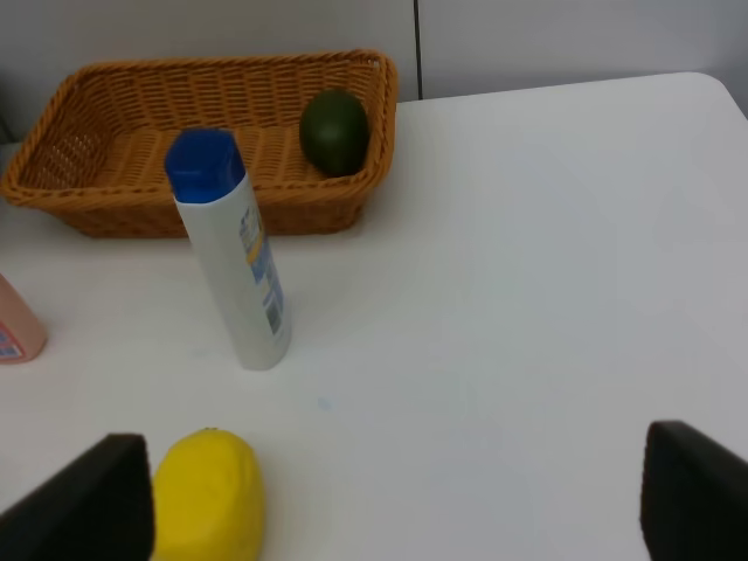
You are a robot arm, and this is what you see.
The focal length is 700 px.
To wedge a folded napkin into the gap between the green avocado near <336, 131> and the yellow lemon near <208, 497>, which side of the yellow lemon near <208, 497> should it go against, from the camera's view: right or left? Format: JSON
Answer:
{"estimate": "right"}
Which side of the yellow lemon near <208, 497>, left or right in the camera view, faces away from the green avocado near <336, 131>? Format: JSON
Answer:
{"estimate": "left"}
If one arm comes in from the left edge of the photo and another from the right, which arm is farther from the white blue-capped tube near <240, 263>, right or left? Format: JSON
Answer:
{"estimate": "right"}
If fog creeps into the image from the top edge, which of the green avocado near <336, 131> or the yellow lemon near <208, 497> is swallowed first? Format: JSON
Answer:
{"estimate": "the green avocado"}
